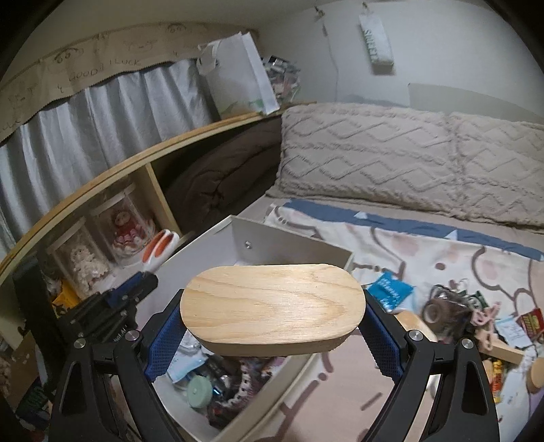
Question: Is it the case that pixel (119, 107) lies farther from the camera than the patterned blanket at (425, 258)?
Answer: Yes.

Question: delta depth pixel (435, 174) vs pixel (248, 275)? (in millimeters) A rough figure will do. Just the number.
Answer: 381

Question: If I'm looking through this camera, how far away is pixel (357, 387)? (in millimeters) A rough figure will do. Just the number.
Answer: 214

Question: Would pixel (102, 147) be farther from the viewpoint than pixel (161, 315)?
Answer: Yes.

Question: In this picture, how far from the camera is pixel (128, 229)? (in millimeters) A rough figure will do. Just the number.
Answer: 543

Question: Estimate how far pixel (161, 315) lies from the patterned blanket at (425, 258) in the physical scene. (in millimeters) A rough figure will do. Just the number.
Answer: 455

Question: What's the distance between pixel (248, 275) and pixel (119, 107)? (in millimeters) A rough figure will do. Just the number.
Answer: 900

